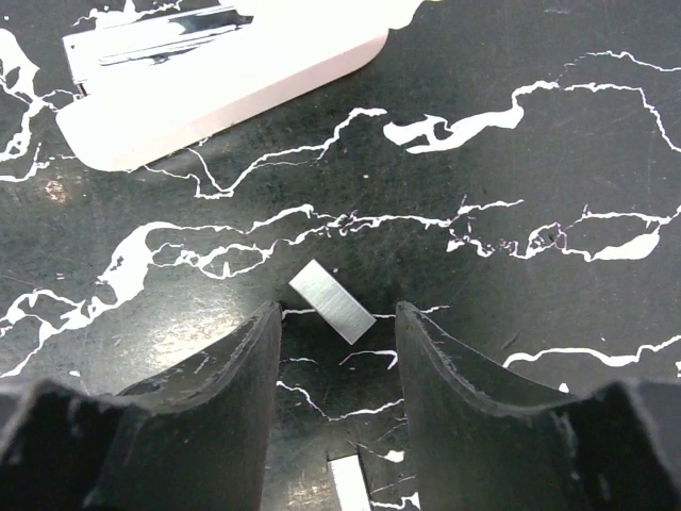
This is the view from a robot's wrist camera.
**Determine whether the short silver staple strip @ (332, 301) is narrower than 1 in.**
Yes.

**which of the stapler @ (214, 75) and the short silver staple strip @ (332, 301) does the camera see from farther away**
The short silver staple strip, I'd say.

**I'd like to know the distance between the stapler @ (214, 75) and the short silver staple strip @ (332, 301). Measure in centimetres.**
Approximately 8.4 cm.

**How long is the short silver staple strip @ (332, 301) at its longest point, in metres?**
Around 0.033 m, longest side.

